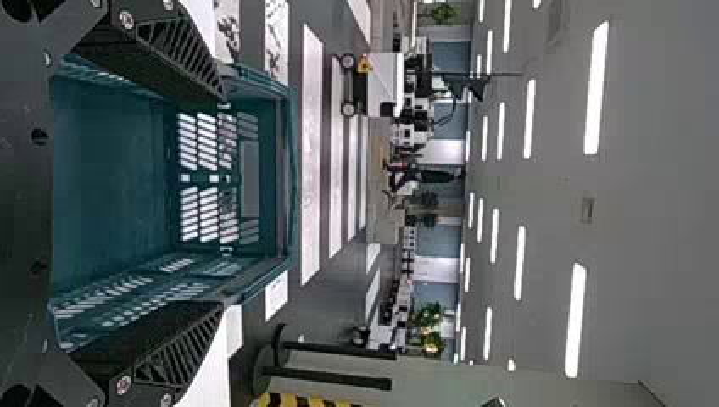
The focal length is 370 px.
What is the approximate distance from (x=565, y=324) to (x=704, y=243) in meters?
2.262

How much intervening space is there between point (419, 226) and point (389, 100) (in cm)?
1040.6

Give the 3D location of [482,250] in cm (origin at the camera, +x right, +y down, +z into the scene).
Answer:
(323.8, 127.9, 970.0)

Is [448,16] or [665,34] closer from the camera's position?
[665,34]

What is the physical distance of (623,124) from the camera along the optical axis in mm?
3134

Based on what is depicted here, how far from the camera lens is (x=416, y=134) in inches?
377.15

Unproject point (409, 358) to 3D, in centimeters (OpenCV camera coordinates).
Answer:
(40.3, 127.4, 297.2)

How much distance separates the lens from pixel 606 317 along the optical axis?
323.9 cm

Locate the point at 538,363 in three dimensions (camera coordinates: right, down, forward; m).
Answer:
(2.403, 2.184, 4.911)

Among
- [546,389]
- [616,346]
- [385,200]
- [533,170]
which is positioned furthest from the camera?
[385,200]

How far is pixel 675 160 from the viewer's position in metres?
2.451

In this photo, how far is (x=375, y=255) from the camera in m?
8.061

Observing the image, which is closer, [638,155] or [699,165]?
[699,165]

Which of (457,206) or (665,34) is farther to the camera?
(457,206)

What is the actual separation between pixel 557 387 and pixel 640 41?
2.787 metres

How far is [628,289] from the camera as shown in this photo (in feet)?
9.623

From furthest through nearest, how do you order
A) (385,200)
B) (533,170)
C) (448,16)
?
(448,16) > (385,200) > (533,170)

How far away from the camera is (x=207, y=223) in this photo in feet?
1.428

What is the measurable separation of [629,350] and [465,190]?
36.010 feet

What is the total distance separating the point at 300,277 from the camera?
3216 mm

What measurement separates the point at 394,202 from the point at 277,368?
25.862 ft

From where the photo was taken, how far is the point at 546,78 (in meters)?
5.225

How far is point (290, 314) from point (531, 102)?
504.6cm
